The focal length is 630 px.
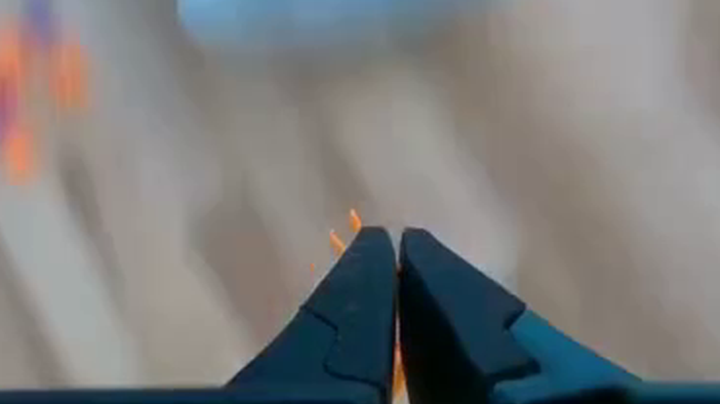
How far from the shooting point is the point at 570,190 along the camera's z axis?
0.954ft

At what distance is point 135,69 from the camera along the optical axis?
0.31 m

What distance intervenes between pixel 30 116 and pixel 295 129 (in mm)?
141

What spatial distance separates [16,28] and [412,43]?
20.8 cm

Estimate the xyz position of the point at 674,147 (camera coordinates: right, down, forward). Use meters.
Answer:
(0.140, -0.025, 0.285)

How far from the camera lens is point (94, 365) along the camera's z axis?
0.32m

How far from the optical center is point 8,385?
0.32 m

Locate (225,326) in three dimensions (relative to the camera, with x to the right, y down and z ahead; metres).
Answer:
(-0.065, 0.060, 0.310)

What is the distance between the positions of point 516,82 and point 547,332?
0.777ft

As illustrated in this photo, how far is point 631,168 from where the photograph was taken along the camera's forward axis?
28.8cm

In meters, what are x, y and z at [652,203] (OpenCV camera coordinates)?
(0.130, 0.000, 0.287)

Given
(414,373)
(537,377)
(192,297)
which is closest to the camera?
(537,377)

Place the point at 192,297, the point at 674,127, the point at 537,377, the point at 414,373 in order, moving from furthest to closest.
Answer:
the point at 192,297 > the point at 674,127 > the point at 414,373 > the point at 537,377

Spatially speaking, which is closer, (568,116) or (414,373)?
(414,373)

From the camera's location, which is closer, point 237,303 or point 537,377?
point 537,377

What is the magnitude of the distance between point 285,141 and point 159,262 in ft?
0.29

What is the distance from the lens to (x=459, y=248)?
0.30m

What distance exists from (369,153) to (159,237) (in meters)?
0.11

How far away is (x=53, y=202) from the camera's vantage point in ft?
1.05

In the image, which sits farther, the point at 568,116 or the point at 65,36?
the point at 65,36

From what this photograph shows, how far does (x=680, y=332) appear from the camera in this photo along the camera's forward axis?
287 millimetres

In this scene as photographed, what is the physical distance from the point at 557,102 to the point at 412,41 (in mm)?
72

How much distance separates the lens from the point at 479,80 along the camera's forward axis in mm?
294
